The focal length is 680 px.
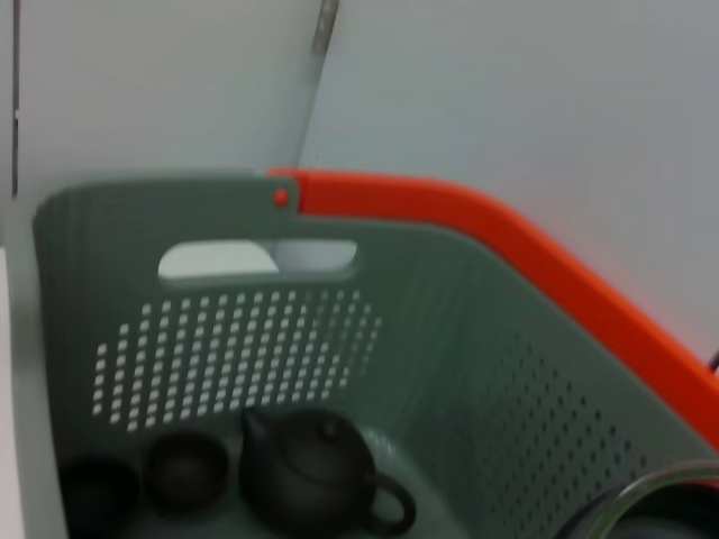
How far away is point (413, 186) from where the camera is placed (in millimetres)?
385

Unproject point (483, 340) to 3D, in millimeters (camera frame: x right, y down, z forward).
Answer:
(70, 40, 408)

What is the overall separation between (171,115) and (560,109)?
1.168 ft

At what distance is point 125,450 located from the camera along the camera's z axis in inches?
15.48

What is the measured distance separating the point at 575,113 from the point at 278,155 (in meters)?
0.345

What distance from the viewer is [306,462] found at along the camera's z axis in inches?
14.68

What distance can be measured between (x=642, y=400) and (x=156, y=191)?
0.800 feet

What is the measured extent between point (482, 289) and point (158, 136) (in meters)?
0.351

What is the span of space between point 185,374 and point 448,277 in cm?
16.4

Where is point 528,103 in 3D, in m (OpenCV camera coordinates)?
(0.096, -0.101, 0.406)

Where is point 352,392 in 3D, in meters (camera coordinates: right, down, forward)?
(-0.010, 0.080, 0.461)

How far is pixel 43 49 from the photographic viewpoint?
535 mm

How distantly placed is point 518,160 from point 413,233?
80 mm

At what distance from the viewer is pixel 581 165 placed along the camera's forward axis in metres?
0.375

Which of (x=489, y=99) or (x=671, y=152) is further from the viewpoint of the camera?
(x=489, y=99)

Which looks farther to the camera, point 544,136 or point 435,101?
point 435,101

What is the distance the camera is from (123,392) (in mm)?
368

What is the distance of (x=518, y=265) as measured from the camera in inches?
15.09

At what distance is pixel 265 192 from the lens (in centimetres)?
33.8

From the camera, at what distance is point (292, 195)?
0.349 meters

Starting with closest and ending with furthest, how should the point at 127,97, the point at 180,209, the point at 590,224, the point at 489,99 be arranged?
the point at 180,209 < the point at 590,224 < the point at 489,99 < the point at 127,97

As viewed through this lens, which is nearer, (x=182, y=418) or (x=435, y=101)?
(x=182, y=418)

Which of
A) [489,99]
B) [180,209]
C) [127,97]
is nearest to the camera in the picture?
[180,209]
